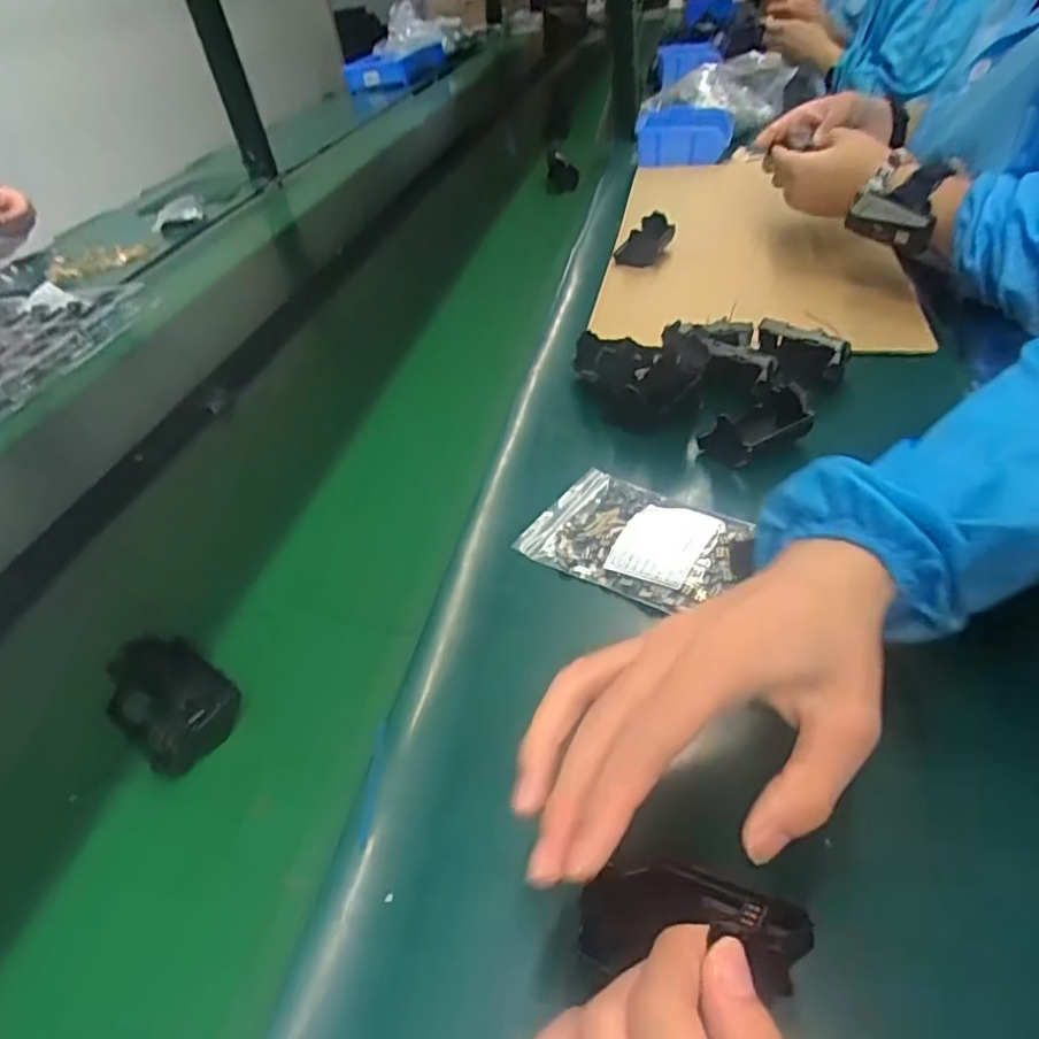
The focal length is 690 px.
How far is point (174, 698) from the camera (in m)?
0.365
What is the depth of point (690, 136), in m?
1.048
